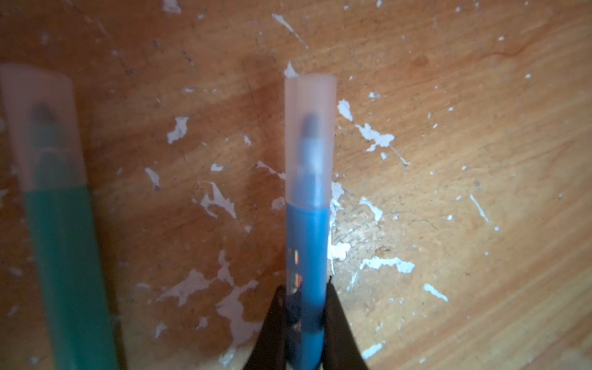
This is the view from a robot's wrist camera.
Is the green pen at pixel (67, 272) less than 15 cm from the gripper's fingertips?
Yes
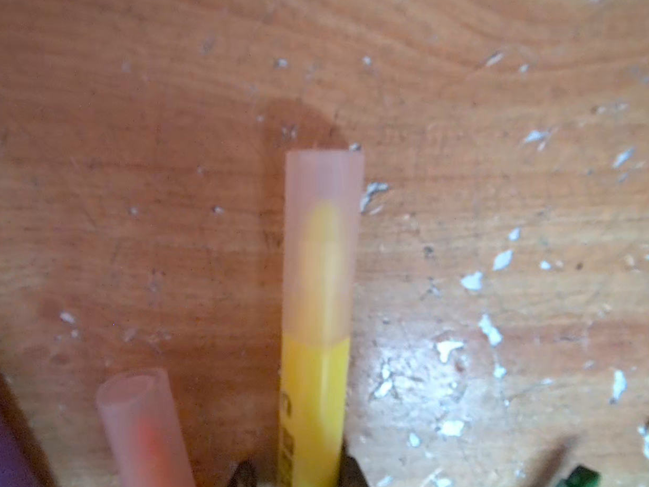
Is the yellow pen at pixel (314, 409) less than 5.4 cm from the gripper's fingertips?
Yes
